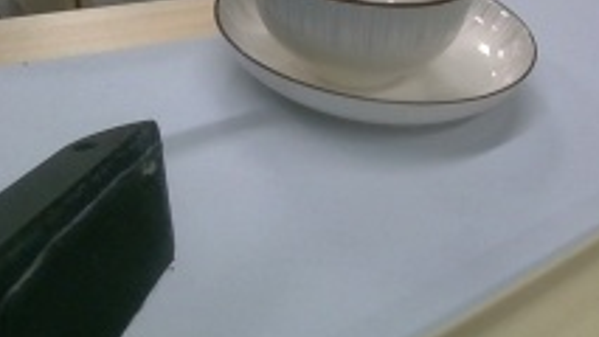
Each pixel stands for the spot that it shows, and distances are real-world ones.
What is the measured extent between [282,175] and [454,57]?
0.470 feet

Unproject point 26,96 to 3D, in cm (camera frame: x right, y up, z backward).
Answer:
(-12.5, 3.5, -30.7)

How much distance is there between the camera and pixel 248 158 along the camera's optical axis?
0.925 ft

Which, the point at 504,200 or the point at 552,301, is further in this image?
the point at 504,200

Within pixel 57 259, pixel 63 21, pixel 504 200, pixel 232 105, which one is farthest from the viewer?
pixel 63 21

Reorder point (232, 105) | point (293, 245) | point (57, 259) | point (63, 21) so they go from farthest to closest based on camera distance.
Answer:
1. point (63, 21)
2. point (232, 105)
3. point (293, 245)
4. point (57, 259)

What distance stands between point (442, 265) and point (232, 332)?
83 millimetres

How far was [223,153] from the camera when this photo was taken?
11.20 inches

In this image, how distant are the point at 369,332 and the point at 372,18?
0.13 meters

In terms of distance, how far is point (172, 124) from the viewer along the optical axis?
0.30 m

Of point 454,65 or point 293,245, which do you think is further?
point 454,65

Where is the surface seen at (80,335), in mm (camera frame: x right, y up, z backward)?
(-24, -18, -75)

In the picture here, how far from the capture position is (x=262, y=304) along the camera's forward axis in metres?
0.22

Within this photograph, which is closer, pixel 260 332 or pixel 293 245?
pixel 260 332

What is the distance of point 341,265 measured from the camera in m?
0.24

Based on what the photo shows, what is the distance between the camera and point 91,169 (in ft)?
0.24

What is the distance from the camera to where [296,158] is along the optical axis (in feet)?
0.93

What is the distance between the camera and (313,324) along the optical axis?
215 mm

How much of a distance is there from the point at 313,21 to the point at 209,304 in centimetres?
12.6

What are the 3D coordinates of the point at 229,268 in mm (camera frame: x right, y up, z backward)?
(-24, -35, -232)

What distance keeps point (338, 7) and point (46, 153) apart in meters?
0.14

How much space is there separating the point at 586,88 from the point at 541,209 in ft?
0.44

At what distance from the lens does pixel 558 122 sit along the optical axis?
32.4cm
